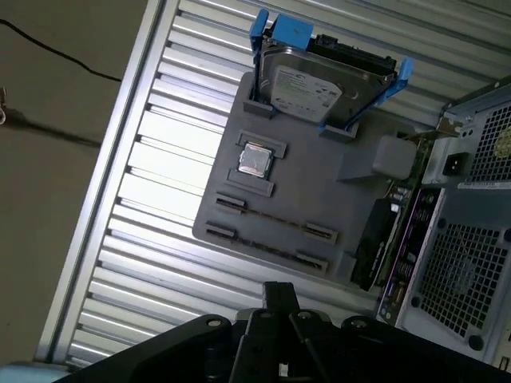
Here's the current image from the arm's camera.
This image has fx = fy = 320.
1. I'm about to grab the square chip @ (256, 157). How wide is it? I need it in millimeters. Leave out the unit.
35
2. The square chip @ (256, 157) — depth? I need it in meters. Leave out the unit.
0.360
